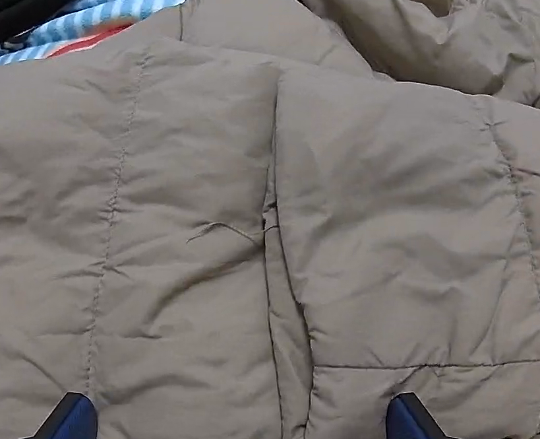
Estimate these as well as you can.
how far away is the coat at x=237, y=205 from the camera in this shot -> 137 millimeters from the camera.
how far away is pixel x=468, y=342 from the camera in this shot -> 118 millimeters from the camera.
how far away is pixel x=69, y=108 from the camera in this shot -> 141 millimeters from the camera.
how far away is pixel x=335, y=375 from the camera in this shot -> 111 millimeters from the camera.
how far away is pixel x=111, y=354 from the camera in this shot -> 116 millimeters from the camera.
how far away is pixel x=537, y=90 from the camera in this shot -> 189 millimeters from the camera.
